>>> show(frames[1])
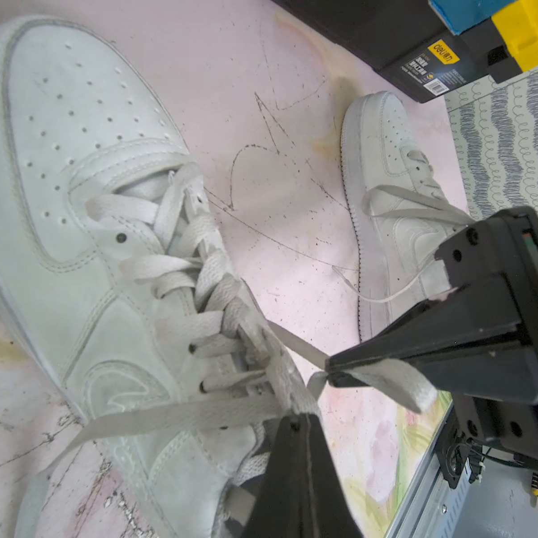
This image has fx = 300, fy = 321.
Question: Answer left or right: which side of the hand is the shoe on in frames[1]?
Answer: Right.

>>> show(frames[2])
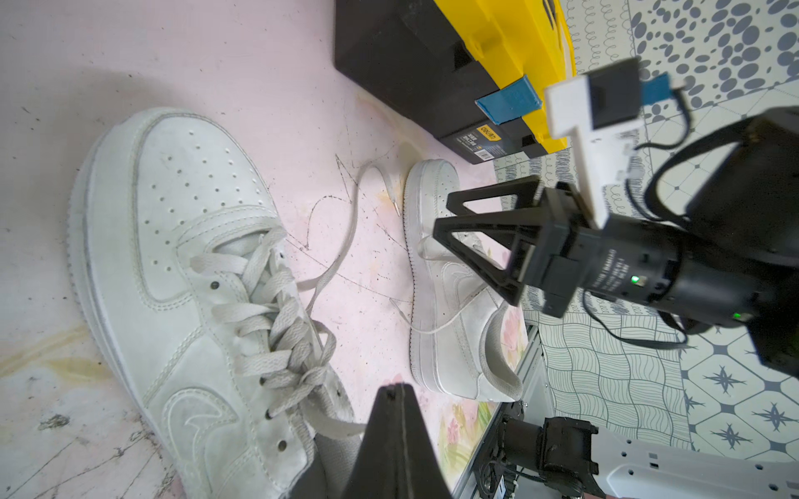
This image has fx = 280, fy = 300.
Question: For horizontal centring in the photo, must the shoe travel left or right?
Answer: Right.

